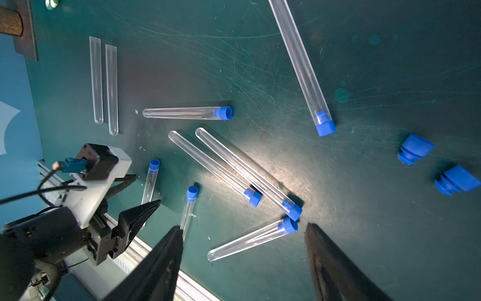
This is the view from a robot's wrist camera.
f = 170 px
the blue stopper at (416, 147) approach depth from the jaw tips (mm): 52
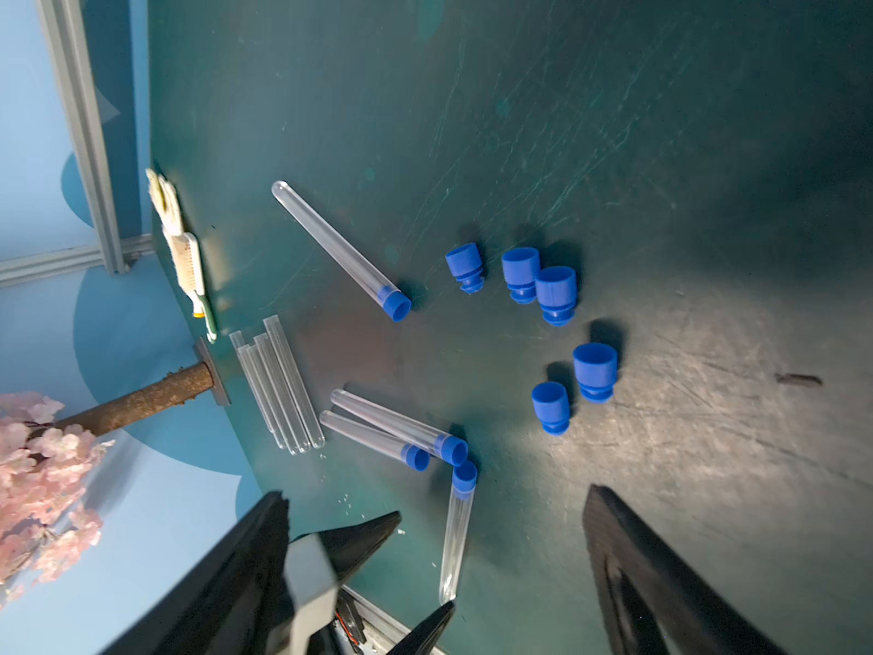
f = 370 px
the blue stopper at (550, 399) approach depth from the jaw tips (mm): 66
